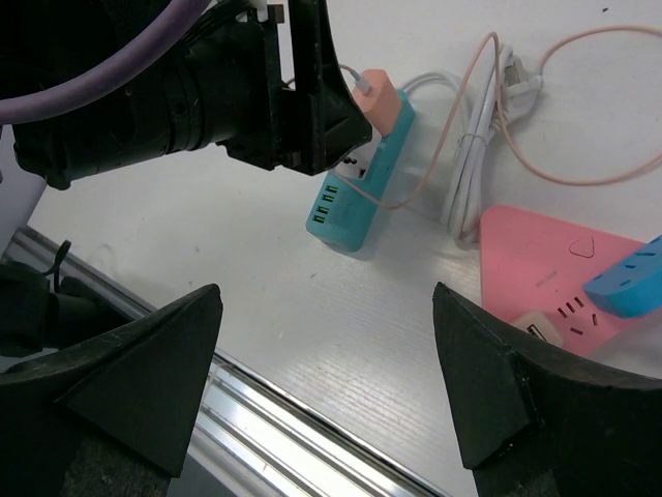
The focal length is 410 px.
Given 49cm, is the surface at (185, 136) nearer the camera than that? yes
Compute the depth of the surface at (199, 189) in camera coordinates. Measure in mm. 511mm
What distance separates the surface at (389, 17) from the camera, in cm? 45.8cm
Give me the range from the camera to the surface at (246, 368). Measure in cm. 40.6cm
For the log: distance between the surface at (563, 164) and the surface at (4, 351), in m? 0.552m
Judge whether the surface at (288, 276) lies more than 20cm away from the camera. yes
